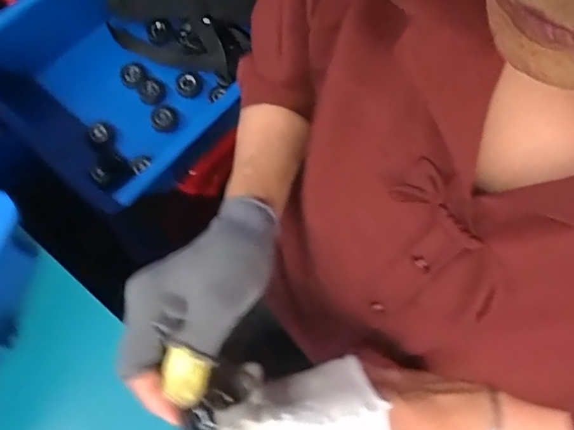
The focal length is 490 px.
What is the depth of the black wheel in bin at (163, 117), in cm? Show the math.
Endpoints: (150, 119), (179, 119)
Real size ≈ 4.1 cm
Size in pixels = 179 − 150 = 29 px
Depth = focal length × real size ÷ size in pixels = 490 × 4.1 ÷ 29 = 69.3 cm
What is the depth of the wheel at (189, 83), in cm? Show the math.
Endpoints: (176, 84), (202, 84)
Real size ≈ 3.9 cm
Size in pixels = 202 − 176 = 26 px
Depth = focal length × real size ÷ size in pixels = 490 × 3.9 ÷ 26 = 73.5 cm
